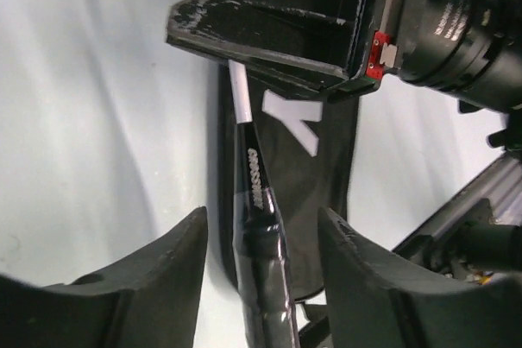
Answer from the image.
(1) Is the bag at column 327, row 174 located at a straight-line distance of at most 7.7 centimetres from the gripper's fingertips? (Y/N)
Solution: N
(2) On the screen, which way vertically is the handle at column 266, row 278 from the bag at column 327, row 174? Up or down?
Solution: down
(3) What is the depth of the bag at column 327, row 174 relative to the handle at column 266, row 278, as seen from the camera: closer or farther?
Solution: farther
